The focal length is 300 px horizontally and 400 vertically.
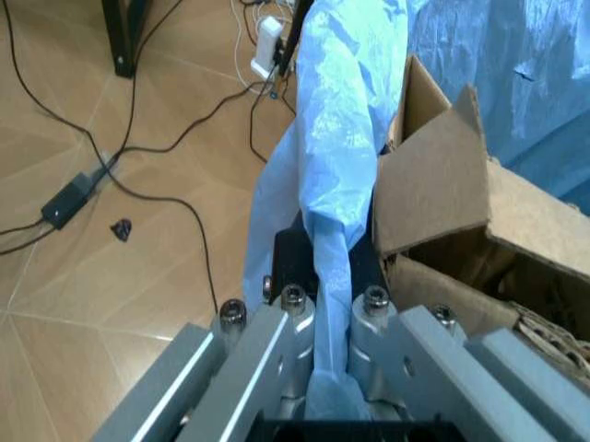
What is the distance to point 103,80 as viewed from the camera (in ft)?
3.356

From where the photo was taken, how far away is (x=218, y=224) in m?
0.944

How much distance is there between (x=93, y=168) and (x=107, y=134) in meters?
0.104

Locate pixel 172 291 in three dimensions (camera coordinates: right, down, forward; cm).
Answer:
(-34.2, 14.2, 83.2)

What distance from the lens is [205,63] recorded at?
1.188 m

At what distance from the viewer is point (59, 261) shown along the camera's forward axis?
0.778m

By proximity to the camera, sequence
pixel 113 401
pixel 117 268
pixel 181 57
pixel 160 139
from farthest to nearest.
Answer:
pixel 181 57, pixel 160 139, pixel 117 268, pixel 113 401

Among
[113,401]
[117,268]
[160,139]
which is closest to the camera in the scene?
[113,401]

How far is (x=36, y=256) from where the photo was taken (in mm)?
768

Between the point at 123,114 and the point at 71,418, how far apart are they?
692mm

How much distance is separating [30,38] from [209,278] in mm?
891

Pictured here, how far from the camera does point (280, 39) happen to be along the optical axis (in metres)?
1.164

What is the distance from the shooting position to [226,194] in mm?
993

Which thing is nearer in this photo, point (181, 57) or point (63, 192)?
point (63, 192)

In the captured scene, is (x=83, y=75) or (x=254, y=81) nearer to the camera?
(x=83, y=75)

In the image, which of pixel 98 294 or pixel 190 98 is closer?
pixel 98 294

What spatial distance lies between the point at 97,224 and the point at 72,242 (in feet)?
0.225

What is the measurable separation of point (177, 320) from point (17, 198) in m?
0.507

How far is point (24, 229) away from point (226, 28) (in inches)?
36.82

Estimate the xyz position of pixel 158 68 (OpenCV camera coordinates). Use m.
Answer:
(-0.513, -0.436, 1.109)

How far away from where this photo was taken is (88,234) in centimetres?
82.3

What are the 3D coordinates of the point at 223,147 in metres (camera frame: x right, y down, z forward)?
(-0.254, -0.202, 1.060)

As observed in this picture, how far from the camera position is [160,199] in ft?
3.024
